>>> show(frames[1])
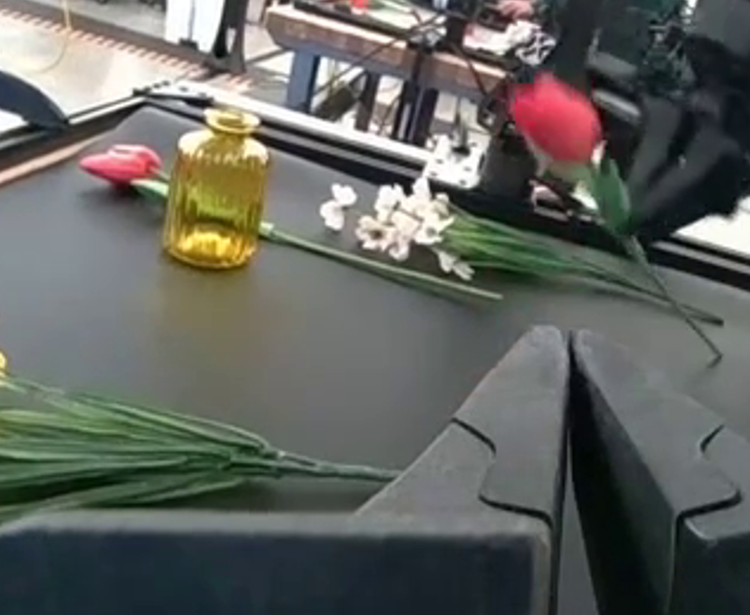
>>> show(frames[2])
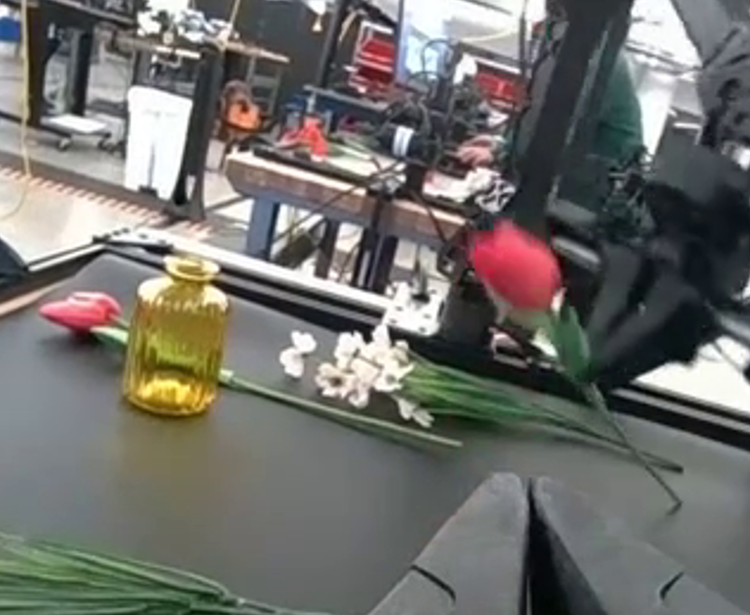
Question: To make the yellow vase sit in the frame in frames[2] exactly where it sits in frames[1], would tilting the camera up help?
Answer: no

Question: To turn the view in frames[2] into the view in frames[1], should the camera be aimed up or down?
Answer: down

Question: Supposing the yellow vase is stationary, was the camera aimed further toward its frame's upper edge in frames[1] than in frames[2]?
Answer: no

